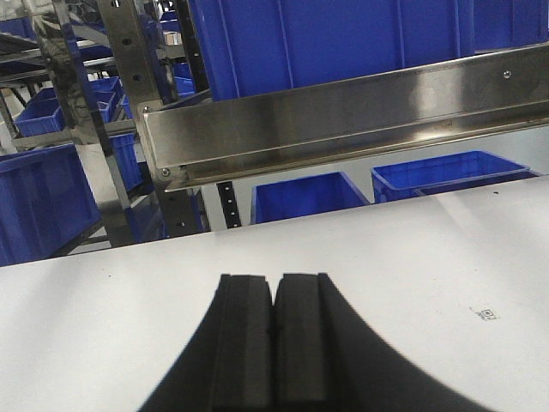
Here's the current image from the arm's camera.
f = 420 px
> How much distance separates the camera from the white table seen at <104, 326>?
45.5 centimeters
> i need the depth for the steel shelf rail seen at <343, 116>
52.5 centimeters
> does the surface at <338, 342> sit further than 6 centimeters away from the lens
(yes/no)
Yes
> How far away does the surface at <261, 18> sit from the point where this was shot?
48.8 centimeters
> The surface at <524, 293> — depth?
40.2 centimeters
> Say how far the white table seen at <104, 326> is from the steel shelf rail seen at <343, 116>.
36.2 centimeters
